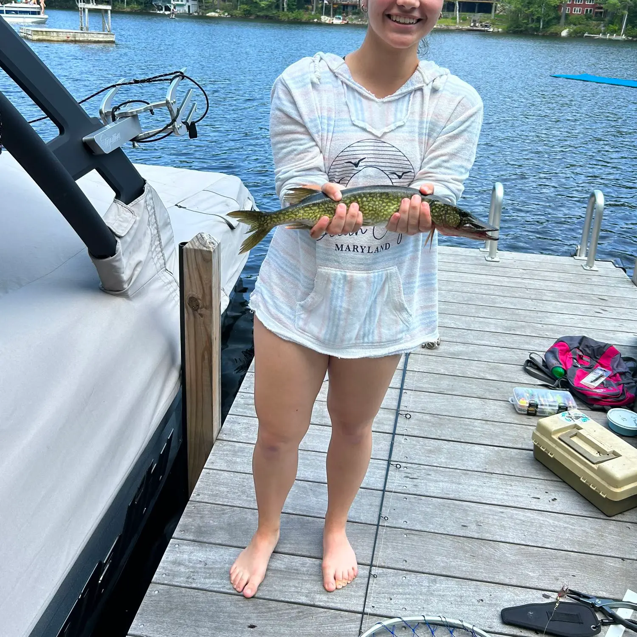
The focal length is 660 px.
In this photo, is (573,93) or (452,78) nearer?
(452,78)

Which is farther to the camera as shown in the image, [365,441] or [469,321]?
[469,321]

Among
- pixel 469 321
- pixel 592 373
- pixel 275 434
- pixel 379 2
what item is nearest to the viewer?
pixel 379 2

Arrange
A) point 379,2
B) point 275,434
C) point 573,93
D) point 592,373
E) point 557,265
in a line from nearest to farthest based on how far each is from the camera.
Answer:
1. point 379,2
2. point 275,434
3. point 592,373
4. point 557,265
5. point 573,93

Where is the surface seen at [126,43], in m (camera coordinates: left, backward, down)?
(13.08, -45.22, -18.72)

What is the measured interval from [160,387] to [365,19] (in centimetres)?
219

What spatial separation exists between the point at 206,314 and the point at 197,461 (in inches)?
34.7

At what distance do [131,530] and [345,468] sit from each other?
1617 mm

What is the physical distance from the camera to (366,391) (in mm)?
2307

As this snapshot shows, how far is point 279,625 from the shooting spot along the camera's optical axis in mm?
2561

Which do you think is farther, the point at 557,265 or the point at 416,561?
the point at 557,265

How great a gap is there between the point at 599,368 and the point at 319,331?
9.09ft

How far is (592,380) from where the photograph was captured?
4148 millimetres

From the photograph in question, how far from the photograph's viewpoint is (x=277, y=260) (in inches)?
86.7

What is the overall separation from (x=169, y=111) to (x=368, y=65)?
9.59 ft

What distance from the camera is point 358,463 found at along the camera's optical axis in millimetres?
2547

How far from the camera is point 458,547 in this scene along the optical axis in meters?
2.97

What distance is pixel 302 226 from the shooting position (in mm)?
1913

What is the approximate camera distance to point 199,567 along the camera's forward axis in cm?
283

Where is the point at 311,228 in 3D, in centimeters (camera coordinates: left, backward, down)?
(2, -190, -26)

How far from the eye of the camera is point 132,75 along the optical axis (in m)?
27.6

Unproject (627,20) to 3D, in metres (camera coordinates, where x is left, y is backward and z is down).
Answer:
(-34.86, -74.94, -33.66)

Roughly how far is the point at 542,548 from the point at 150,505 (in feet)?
7.24
